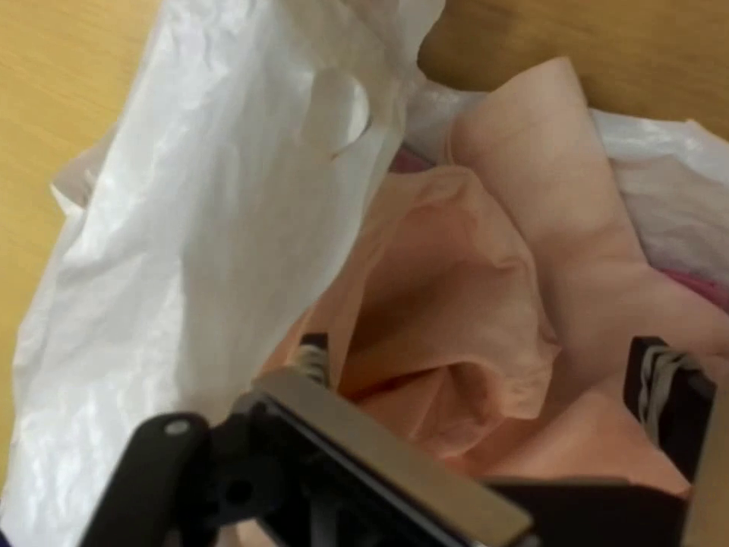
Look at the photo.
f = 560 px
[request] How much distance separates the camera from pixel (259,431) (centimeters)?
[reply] 11.0
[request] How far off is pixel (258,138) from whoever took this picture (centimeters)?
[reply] 13.7
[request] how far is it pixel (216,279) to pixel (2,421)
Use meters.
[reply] 0.638
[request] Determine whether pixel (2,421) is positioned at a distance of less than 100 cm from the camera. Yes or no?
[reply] yes
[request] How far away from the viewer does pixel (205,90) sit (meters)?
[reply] 0.135
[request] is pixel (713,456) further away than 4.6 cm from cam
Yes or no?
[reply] yes
